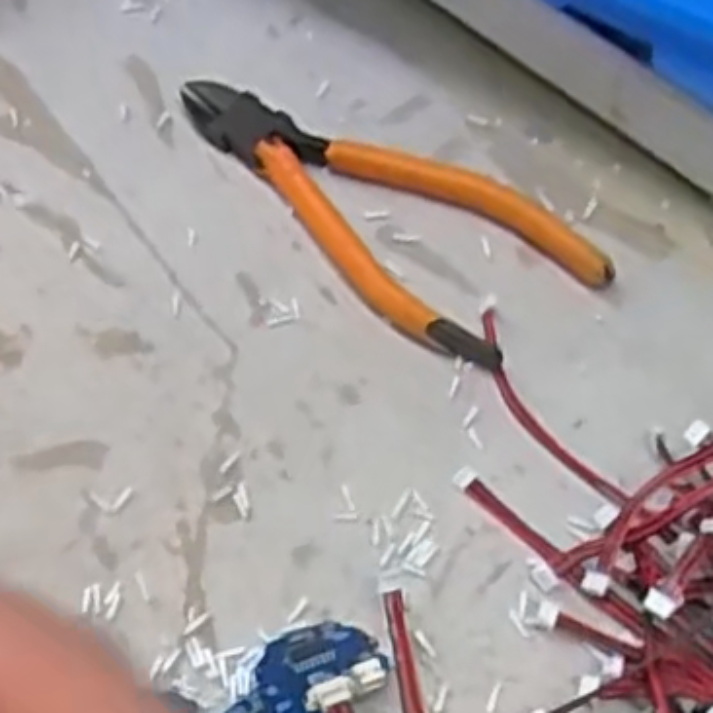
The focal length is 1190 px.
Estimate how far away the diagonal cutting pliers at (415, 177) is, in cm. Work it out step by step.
Edge pixels: (184, 84), (601, 291)
Real size across the line of sight ~ 13.1 cm
Size in pixels = sqrt((601 - 184)**2 + (291 - 84)**2) = 466 px
Depth = focal length * real size / size in pixels = 1190 * 13.1 / 466 = 33.5 cm
